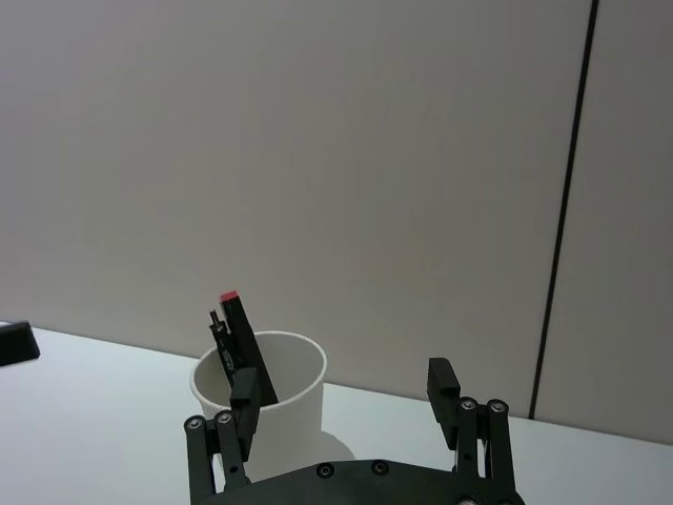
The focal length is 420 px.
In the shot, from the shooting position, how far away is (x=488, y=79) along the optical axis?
294 millimetres

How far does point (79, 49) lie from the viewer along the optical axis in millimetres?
398

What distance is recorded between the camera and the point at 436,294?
0.364m

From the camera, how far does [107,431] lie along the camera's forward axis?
0.389 metres

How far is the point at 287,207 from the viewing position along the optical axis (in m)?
0.385

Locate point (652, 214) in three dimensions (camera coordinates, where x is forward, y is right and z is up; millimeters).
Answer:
(288, 224, 27)

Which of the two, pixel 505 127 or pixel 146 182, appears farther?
pixel 146 182

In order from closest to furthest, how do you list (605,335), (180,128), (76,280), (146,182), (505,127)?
(505,127) < (605,335) < (180,128) < (146,182) < (76,280)

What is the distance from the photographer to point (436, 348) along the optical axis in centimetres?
38.3

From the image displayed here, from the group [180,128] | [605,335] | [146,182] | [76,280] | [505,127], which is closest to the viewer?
[505,127]

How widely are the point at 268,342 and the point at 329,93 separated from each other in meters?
0.204

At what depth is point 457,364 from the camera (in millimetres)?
380

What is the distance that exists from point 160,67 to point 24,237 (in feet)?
0.999

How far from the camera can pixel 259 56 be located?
344 mm

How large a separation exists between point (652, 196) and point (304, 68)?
0.274 metres

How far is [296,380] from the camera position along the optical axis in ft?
1.035

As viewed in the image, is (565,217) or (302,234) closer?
(565,217)

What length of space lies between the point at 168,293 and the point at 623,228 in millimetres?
441

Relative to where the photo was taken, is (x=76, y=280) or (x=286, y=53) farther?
(x=76, y=280)

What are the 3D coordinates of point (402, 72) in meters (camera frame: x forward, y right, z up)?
(0.312, 0.052, 0.137)

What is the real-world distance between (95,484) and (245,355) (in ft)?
0.606

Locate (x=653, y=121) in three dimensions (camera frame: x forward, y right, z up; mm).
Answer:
(270, 210, 86)

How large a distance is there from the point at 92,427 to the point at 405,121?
404mm
